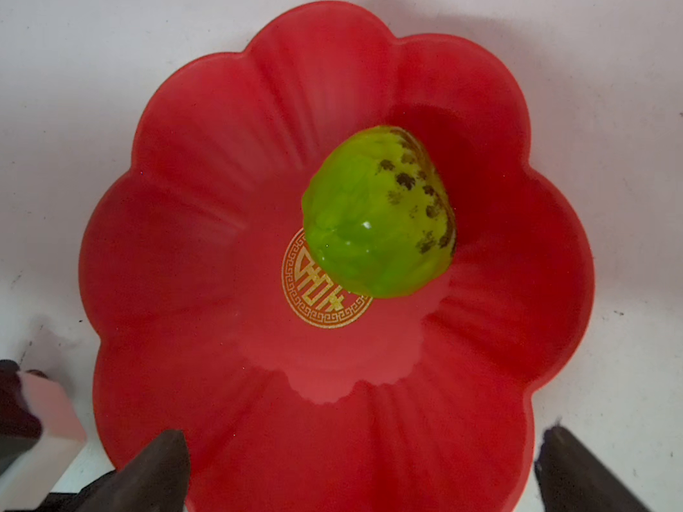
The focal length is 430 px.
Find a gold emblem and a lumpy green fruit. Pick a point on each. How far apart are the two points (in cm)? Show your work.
Gold emblem: pixel (317, 299), depth ~ 25.1 cm
Lumpy green fruit: pixel (378, 212), depth ~ 17.4 cm
Gap in the image plane ~ 5.8 cm
Depth gap = 25.1 - 17.4 = 7.7 cm
Distance = sqrt(gap in the image plane**2 + depth gap**2) = sqrt(5.8**2 + 7.7**2) = 9.6 cm
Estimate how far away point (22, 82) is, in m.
0.35
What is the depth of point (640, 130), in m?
0.23
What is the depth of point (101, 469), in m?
0.27
